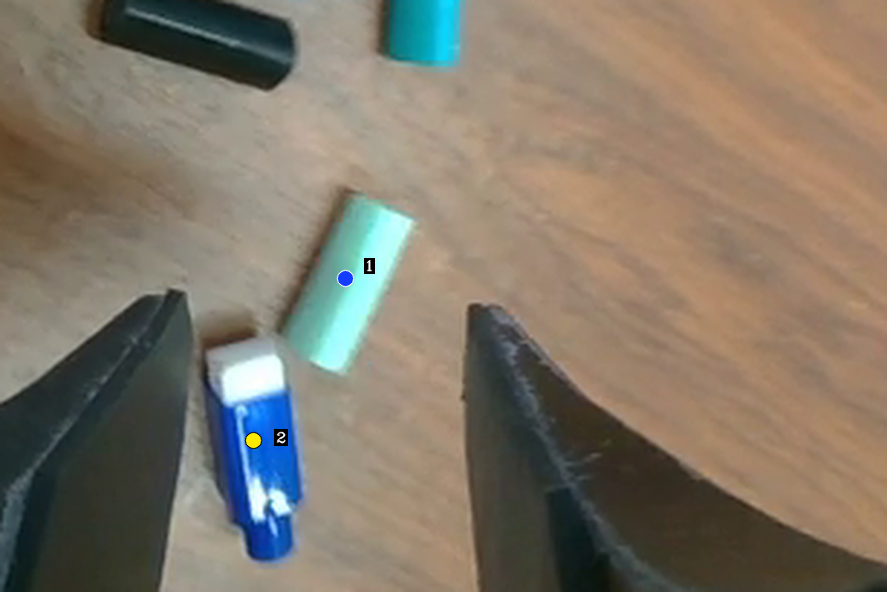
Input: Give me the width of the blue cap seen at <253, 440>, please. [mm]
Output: ~16mm
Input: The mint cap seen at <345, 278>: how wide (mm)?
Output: ~14mm
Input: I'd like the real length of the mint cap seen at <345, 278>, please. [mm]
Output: ~31mm
